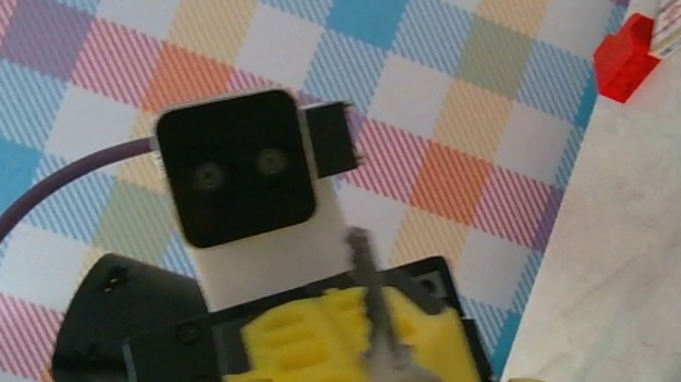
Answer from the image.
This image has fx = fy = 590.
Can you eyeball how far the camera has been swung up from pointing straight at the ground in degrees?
86
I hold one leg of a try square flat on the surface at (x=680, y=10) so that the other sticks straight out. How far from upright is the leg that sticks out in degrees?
2
